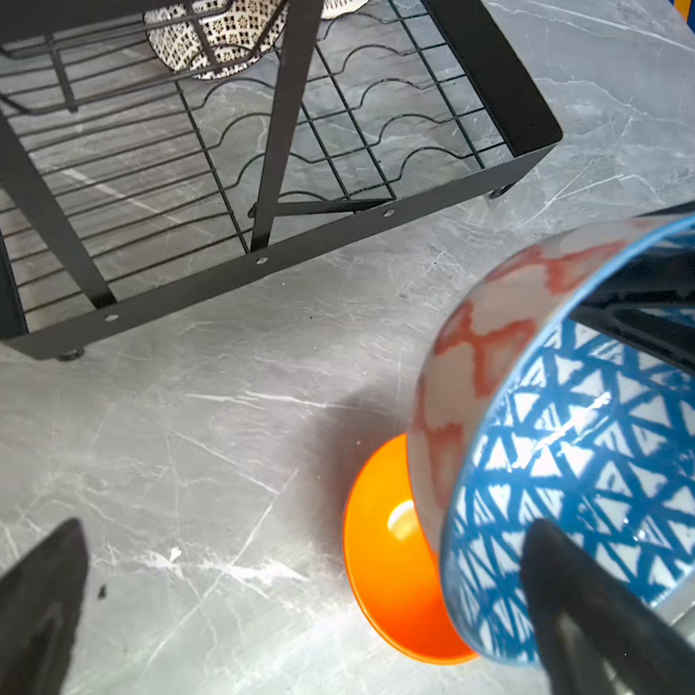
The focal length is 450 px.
Prompt: Could the gripper sweep through the whole left half of the photo and hit the part of the rack at (142, 185)?
Response: Yes

Prompt: If the camera pans left, does the patterned bowl at (562, 428) leave the frame earlier or later than whatever is at the centre right now?
Response: Earlier

Prompt: Once the photo is flipped top to bottom, which side of the frame holds the rack at (142, 185), left or right?
Response: Left

